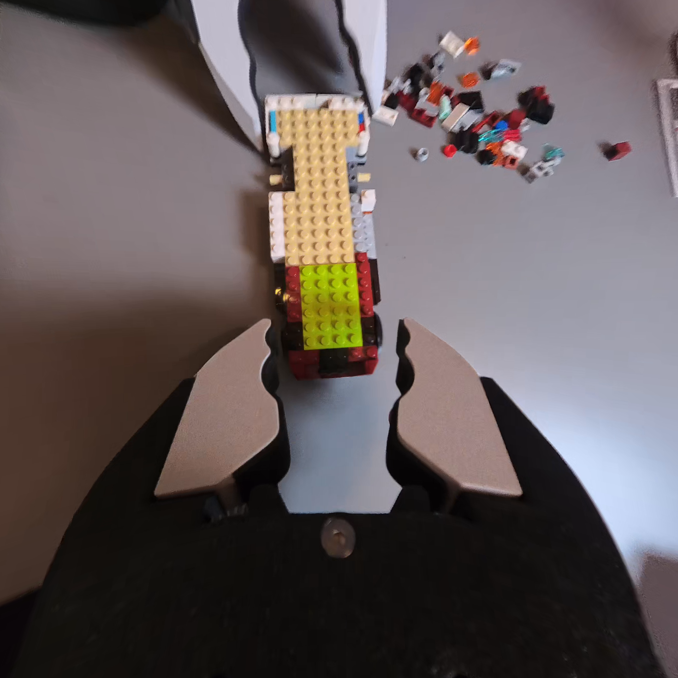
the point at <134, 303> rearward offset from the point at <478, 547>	126 mm
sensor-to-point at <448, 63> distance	214 mm
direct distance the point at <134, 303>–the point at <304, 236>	113 mm
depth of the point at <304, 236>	166 mm
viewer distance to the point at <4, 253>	174 mm
